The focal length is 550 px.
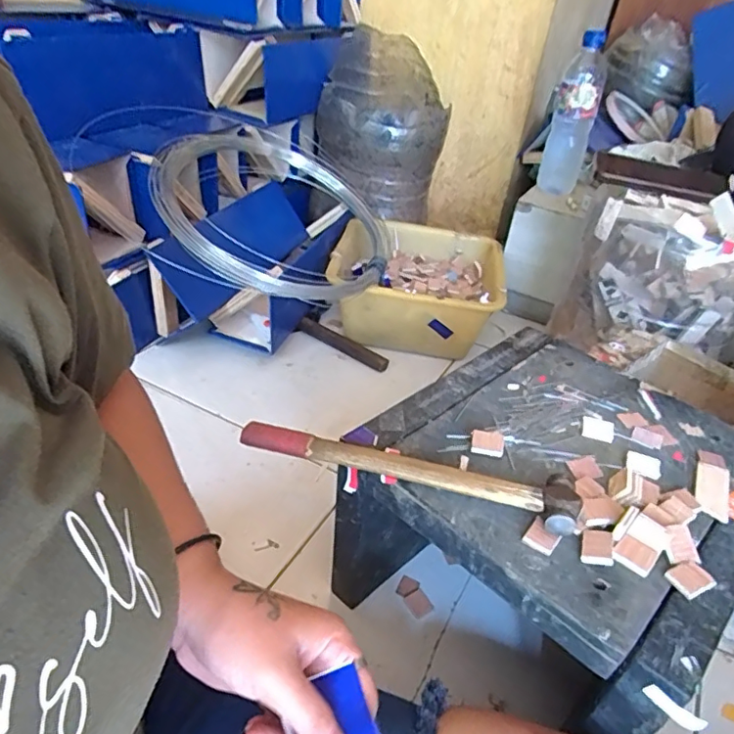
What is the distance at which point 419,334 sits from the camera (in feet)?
2.859

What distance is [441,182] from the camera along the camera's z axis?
126.3 cm

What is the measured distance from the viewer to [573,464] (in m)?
0.416

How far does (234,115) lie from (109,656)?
0.998 m

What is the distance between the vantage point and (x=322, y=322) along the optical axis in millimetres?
946

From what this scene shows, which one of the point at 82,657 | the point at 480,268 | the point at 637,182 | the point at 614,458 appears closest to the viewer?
the point at 82,657

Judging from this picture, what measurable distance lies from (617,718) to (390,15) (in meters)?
1.203

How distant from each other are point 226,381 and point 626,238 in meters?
0.567

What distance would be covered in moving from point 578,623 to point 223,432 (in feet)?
1.701

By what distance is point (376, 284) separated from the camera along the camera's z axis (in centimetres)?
84.5

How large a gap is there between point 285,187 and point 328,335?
355 mm

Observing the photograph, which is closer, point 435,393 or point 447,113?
point 435,393

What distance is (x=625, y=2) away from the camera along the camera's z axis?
1432 millimetres

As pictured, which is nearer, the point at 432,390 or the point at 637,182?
the point at 432,390

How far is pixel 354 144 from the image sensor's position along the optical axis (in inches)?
38.88

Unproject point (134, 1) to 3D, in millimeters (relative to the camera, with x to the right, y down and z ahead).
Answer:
(-377, -586, 982)

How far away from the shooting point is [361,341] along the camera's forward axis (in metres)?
0.911

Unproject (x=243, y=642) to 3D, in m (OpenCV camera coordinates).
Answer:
(-0.059, 0.131, 0.247)

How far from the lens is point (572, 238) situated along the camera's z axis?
3.011 feet

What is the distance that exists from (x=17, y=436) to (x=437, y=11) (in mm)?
1169

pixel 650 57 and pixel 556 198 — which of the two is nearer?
pixel 556 198

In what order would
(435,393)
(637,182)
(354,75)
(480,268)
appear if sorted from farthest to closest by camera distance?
(354,75), (480,268), (637,182), (435,393)

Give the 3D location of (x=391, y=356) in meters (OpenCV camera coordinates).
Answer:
(0.041, -0.011, 0.882)
